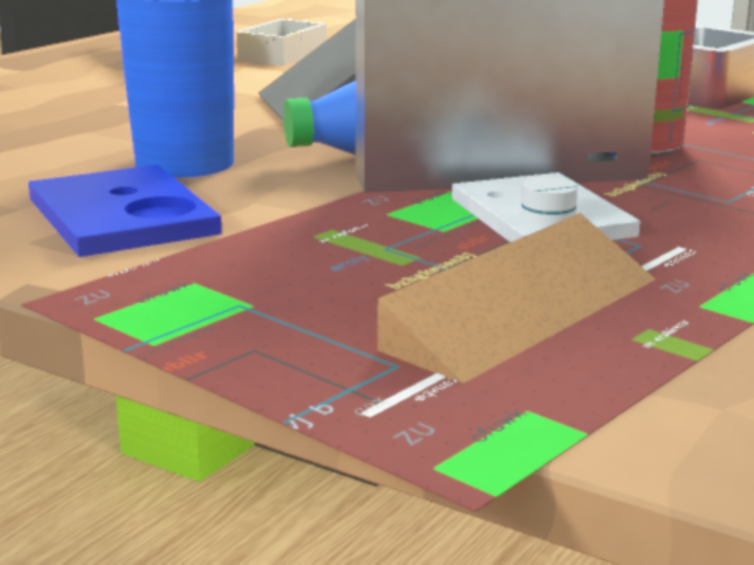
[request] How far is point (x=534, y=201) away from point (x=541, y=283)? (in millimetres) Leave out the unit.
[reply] 91
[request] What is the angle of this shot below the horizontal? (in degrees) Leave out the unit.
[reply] 22
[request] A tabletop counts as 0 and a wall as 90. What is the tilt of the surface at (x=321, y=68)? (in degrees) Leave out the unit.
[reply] 35
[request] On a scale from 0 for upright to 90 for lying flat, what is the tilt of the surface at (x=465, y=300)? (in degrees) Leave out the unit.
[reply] 63
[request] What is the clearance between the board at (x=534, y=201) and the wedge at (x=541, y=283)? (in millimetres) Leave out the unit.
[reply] 16
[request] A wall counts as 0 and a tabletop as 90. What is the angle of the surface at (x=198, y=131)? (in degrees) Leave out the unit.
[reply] 3
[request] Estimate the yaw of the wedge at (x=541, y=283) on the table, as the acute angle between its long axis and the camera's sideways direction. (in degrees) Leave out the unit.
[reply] 48
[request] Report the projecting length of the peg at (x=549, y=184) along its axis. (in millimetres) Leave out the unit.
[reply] 18
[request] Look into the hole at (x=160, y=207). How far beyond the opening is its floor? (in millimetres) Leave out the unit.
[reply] 6
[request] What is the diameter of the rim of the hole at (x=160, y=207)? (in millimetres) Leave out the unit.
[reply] 38
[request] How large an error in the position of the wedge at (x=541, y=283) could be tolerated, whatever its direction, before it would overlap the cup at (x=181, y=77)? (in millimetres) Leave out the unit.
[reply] 245
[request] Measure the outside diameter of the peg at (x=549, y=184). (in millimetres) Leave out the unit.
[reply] 30
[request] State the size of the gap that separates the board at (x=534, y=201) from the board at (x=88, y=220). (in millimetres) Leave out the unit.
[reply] 139
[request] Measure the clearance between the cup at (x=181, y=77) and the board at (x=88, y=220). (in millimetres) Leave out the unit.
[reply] 9
